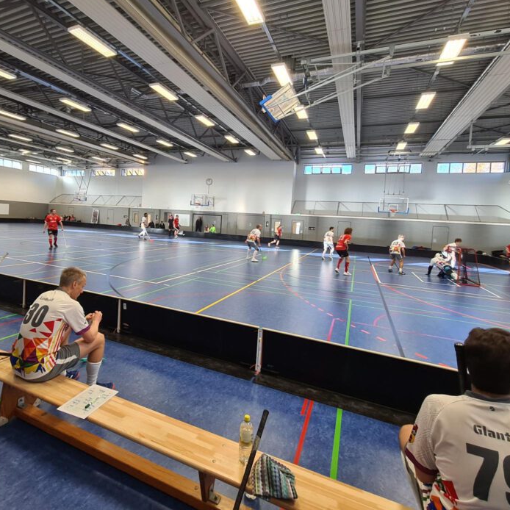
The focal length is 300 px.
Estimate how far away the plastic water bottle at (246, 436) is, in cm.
202.7
